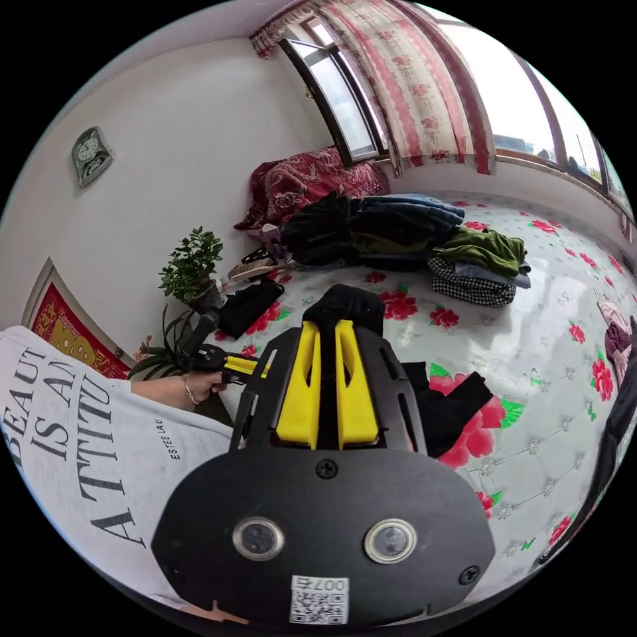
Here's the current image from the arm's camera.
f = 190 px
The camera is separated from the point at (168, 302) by 35.6 inches.
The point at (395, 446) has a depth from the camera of 2.0 inches.
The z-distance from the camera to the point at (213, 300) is 31.0 inches.
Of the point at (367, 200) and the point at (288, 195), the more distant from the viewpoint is the point at (288, 195).
